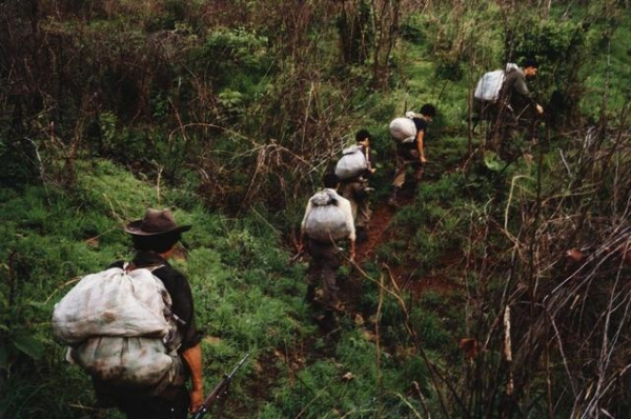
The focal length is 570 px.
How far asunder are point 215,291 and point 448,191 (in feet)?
13.0

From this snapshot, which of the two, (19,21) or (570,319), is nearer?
(570,319)

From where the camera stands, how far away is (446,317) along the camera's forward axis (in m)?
6.49

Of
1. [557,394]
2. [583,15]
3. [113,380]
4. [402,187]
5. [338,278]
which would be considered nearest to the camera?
[113,380]

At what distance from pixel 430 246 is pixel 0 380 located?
5150mm

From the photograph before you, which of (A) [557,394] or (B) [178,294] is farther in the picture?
(A) [557,394]

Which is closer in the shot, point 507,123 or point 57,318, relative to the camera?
point 57,318

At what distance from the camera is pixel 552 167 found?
253 inches

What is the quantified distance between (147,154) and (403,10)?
6773 millimetres

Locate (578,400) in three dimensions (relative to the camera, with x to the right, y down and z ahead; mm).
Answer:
(1307, 947, 2840)

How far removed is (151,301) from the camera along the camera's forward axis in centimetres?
308

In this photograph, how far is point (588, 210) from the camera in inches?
125

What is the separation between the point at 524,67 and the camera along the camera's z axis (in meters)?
8.78

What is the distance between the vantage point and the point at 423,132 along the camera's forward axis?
8438 mm

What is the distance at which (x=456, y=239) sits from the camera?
24.6 feet

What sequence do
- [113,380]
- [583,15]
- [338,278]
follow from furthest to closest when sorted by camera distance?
[583,15] → [338,278] → [113,380]

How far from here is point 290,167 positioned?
8.06 meters

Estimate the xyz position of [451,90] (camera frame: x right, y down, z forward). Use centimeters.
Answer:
(247, -216, 1037)

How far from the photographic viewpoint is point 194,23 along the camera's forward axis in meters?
11.7

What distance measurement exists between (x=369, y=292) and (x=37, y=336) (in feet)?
12.5

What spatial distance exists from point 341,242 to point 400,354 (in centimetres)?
197

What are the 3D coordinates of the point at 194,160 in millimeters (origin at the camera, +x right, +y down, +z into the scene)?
(-1763, -710, 8305)

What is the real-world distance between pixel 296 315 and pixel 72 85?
4846 millimetres
